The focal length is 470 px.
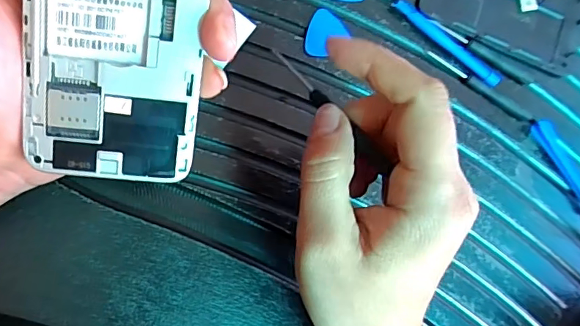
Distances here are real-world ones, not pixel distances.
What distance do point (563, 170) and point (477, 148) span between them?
64 mm

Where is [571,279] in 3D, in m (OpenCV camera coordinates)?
(0.174, 0.075, 0.335)

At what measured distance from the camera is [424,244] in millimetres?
180

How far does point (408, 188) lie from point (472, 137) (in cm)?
15.8

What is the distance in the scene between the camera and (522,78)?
0.342 m

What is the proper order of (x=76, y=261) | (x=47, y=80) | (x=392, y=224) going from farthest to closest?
1. (x=76, y=261)
2. (x=392, y=224)
3. (x=47, y=80)

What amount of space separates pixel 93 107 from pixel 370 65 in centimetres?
10.8

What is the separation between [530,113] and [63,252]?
302 millimetres

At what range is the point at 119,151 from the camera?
0.168 meters

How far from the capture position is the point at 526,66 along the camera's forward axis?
0.343m

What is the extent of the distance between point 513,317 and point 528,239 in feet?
0.163

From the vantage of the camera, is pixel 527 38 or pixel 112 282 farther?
pixel 527 38

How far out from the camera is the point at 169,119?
0.557ft

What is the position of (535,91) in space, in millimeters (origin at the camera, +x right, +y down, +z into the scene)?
(155, -45, 346)

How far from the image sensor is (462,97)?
32.6cm

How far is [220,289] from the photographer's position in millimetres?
261

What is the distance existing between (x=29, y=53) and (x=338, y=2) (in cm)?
21.0

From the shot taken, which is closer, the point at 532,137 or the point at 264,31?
the point at 264,31

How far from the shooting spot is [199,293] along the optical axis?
0.843 feet

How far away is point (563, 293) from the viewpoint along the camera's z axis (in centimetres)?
33.1

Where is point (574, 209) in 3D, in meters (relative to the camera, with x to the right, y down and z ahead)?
(0.182, 0.032, 0.349)

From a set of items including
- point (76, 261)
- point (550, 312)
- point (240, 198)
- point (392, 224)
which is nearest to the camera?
point (392, 224)

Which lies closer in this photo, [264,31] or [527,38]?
[264,31]
